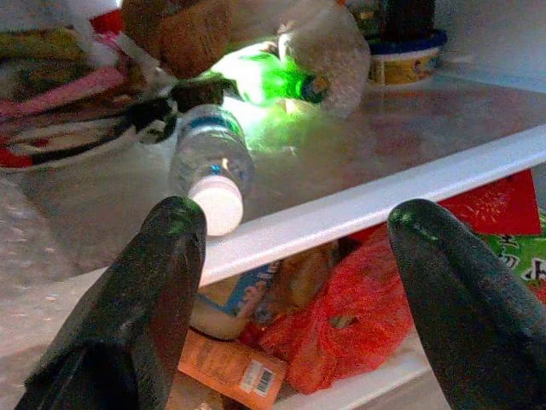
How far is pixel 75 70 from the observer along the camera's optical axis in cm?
35.1

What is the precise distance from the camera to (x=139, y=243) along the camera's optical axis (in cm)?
7.3

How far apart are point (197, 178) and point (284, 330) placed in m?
0.211

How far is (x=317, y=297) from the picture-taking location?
0.330 metres

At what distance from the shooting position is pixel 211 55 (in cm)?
37.4

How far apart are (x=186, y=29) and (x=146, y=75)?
0.205 ft

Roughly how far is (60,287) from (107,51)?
0.302 metres

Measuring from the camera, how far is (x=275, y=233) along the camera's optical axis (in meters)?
0.210

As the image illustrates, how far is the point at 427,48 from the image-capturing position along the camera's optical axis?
431 mm

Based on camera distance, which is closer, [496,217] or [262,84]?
[496,217]

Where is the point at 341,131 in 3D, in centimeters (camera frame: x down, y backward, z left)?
(-7.6, -36.3, -6.8)

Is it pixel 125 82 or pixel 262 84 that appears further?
pixel 262 84

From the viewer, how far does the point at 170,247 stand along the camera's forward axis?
0.237ft

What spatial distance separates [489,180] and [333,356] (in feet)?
0.657

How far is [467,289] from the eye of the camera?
0.064 meters

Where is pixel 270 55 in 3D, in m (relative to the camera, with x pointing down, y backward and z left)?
(-0.187, -0.431, 0.008)

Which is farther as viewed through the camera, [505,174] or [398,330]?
[398,330]

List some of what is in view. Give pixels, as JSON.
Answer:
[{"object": "water bottle", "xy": [210, 161]}]
